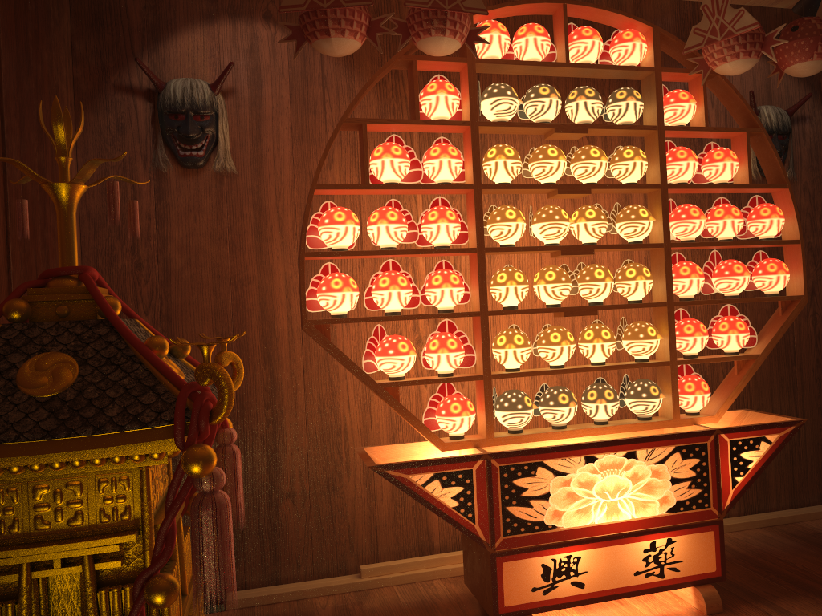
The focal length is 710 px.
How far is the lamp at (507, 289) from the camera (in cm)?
253.1
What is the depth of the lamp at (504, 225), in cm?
253.1
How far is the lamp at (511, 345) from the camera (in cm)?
253.0
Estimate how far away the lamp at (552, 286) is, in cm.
258.2
